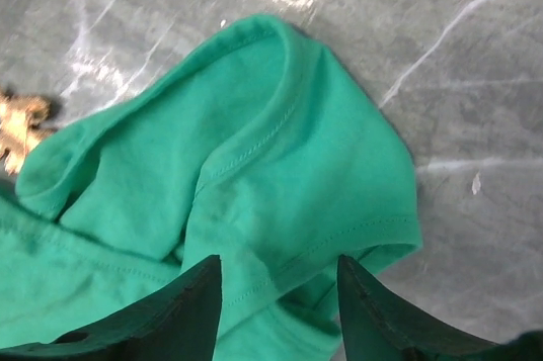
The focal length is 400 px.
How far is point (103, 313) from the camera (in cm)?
19.2
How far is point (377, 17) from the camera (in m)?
0.137
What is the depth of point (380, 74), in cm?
14.4
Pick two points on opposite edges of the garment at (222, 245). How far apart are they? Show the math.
True span ≈ 14.5 cm
Opposite edges: (55, 134), (333, 319)
Span in pixels = sqrt((333 - 55)^2 + (319 - 134)^2) = 334 px
